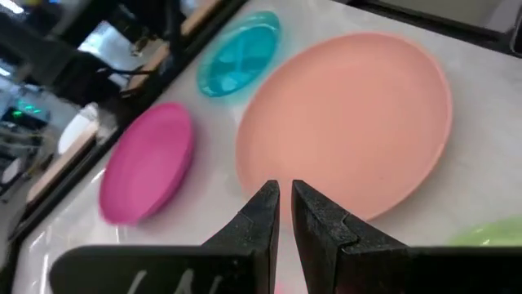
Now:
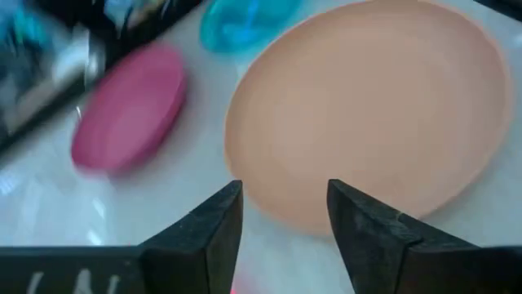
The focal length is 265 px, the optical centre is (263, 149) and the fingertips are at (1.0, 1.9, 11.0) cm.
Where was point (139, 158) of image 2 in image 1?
[164, 202]
